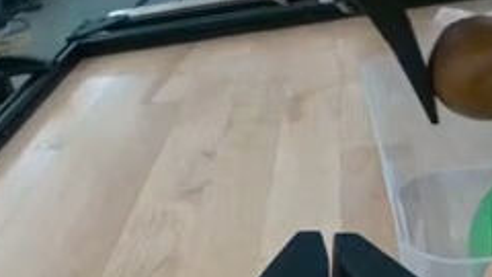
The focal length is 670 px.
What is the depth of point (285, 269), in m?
0.090
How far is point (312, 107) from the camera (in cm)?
53.5
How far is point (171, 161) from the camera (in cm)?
50.4
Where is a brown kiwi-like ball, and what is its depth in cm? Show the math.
Pixel: (486, 66)
Opposite edges: (485, 17), (485, 117)
Apparent span = 117 - 17 = 100 px
True span ≈ 4.8 cm
Depth = focal length × true span / apparent span = 670 × 4.8 / 100 = 32.2 cm
